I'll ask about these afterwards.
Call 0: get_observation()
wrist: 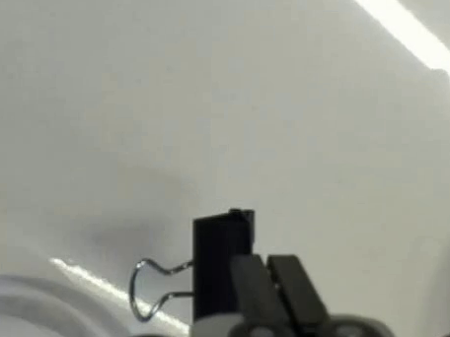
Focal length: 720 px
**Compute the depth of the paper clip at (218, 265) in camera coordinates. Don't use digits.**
Seventeen centimetres.

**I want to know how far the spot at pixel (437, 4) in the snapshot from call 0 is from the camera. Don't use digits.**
Twenty-four centimetres.

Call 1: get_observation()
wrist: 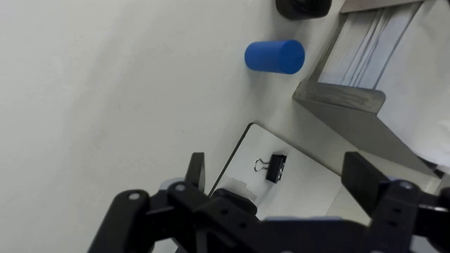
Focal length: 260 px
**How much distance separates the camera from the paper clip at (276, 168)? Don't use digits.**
Thirty-two centimetres.

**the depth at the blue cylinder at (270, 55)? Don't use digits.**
Twenty-four centimetres.

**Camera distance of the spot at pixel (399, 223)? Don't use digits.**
Eight centimetres.

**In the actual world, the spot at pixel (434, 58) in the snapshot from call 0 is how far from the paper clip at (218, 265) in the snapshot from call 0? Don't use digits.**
Eleven centimetres.

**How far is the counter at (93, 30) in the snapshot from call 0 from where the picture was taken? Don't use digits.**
Nineteen centimetres.

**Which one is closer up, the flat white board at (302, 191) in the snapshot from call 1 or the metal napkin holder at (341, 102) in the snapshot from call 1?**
The metal napkin holder.

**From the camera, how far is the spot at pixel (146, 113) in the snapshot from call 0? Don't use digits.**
Twenty centimetres.

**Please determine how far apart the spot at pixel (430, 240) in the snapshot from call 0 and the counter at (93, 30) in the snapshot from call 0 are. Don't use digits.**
Fourteen centimetres.

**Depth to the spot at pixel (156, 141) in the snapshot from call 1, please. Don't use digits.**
Twenty-six centimetres.

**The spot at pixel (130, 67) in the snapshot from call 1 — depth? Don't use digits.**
Twenty-three centimetres.

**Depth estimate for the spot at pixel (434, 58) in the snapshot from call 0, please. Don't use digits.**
Twenty-five centimetres.

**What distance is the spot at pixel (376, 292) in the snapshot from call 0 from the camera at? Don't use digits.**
Twenty-five centimetres.

